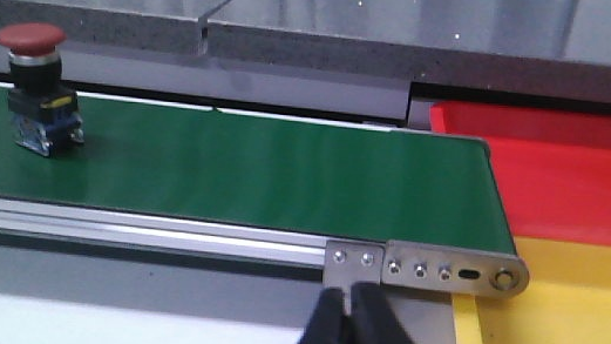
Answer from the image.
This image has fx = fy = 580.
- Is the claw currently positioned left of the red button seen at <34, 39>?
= no
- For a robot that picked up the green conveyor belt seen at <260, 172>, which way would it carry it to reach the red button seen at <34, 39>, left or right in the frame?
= left
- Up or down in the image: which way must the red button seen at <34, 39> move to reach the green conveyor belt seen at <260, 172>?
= down
